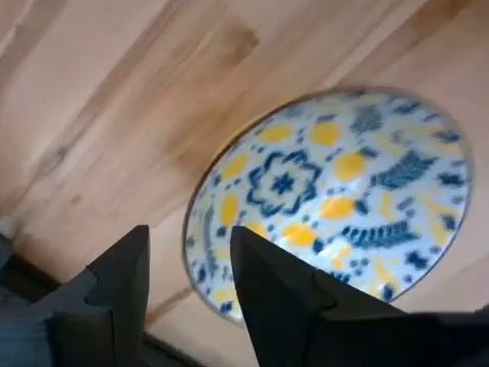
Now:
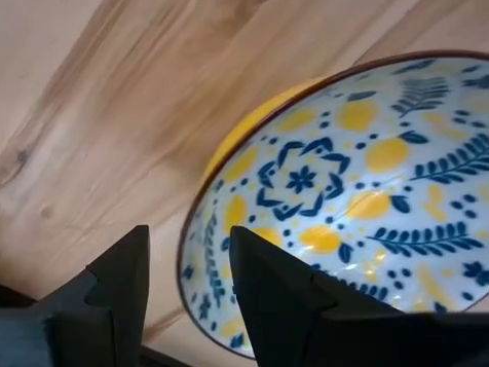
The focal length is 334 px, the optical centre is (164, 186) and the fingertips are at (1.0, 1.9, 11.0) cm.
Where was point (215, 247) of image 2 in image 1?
[211, 232]
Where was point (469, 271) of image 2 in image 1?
[409, 260]
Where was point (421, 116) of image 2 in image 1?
[372, 135]
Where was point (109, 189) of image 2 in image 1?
[128, 182]
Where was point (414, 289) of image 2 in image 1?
[370, 275]
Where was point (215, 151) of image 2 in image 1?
[214, 153]
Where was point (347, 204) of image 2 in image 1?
[320, 206]
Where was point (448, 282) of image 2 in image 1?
[394, 268]
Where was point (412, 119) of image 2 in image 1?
[366, 137]
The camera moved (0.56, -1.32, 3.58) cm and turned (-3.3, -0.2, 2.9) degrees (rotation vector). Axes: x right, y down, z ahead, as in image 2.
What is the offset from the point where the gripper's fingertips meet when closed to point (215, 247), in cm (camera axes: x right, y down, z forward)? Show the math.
In image 1: (211, 232)
Lens distortion: small
Without the rotation = (211, 232) rotated by (3.3, 0.2, -2.9) degrees = (214, 210)
Disparity in y = 210 - 247 = -37 px
Pixels from centre = 210 - 186 = 24 px
Depth = (focal length * move down - pixels from centre * move ahead) / disparity = (334 * (-1.32) - 24 * 3.58) / (-37) = (-440.88 - 85.92) / (-37) = -526.8 / (-37) = 14.2 cm
Right of the camera = (x - centre x) * depth / focal length = (215 - 164) * 14.2 / 334 = 2.2 cm
Down from the camera = (y - centre y) * depth / focal length = (247 - 186) * 14.2 / 334 = 2.6 cm
From the fingertips = (right, down, depth) - fingertips = (2.2, 2.6, 14.2) - (1.0, 1.9, 11.0) = (1.2, 0.7, 3.2) cm
Between the fingers? no
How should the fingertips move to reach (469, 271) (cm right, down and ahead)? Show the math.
In image 1: (409, 260)
Lens distortion: small
Without the rotation = (409, 260) rotated by (3.3, 0.2, -2.9) degrees = (411, 228)
Disparity in x = 411 - 469 = -58 px
Pixels from centre = 411 - 164 = 247 px
Depth = (focal length * move right - pixels from centre * move ahead) / disparity = (334 * 0.56 - 247 * 3.58) / (-58) = (187.04 - 884.26) / (-58) = -697.22 / (-58) = 12.0 cm
Right of the camera = (x - centre x) * depth / focal length = (469 - 164) * 12.0 / 334 = 11.0 cm
Down from the camera = (y - centre y) * depth / focal length = (271 - 186) * 12.0 / 334 = 3.1 cm
From the fingertips = (right, down, depth) - fingertips = (11.0, 3.1, 12.0) - (1.0, 1.9, 11.0) = (10.0, 1.2, 1.0) cm
Between the fingers? no
